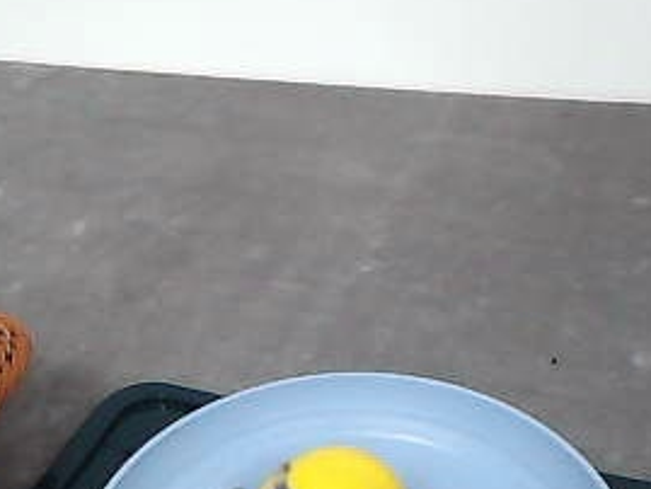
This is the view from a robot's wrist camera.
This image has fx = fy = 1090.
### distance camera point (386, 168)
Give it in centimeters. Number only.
69.0

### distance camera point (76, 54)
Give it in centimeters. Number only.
86.0

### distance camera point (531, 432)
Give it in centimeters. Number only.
43.1

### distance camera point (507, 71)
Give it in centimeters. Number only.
76.1

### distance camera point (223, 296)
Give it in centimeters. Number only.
57.8

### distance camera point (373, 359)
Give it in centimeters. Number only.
52.7

